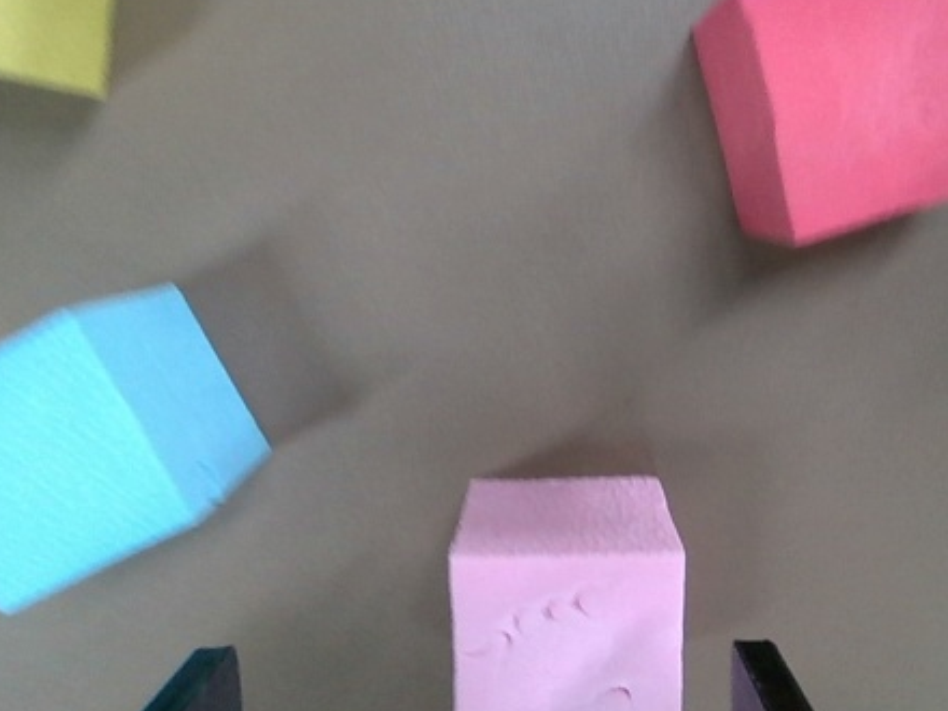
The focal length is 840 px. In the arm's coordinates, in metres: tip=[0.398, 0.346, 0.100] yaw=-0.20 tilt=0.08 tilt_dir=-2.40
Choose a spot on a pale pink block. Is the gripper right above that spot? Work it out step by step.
Pale pink block: pixel (569, 625)
Spot straight below the gripper: (504, 562)
Error right in the image ≈ 0.016 m
Error up in the image ≈ -0.016 m
Image right, in the arm's axes = (cos(yaw), sin(yaw)) = (cos(-0.20), sin(-0.20)) = (0.980, -0.199)
Image up, in the arm's axes = (-sin(yaw), cos(yaw)) = (0.199, 0.980)
Move = error right * image right + error up * image up = 0.016 * (0.980, -0.199) + (-0.016) * (0.199, 0.980) = (0.012, -0.019) m
Target = tip + move = (0.398, 0.346) + (0.012, -0.019) = (0.410, 0.327) m
Distance to move = sqrt(0.012^2 + (-0.019)^2) = 0.022 m
Lined up (within 0.02 m)? 0.022 >= 0.02, so no
